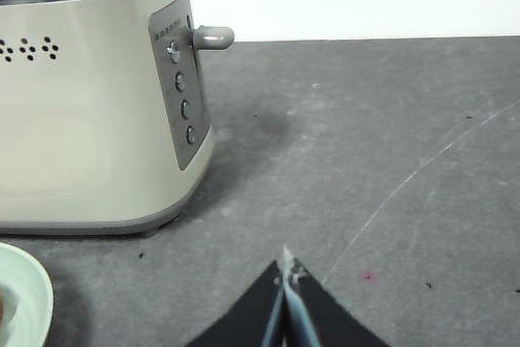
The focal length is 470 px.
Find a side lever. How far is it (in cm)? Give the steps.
Position in the image: (211, 35)
Opposite edges: (192, 38), (235, 38)
Size in pixels = 235 - 192 = 43 px
Actual size ≈ 3.1 cm
Depth = focal length × actual size / size in pixels = 470 × 3.1 / 43 = 33.9 cm
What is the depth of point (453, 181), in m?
0.386
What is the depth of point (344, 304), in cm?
28.3
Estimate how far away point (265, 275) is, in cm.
11.7
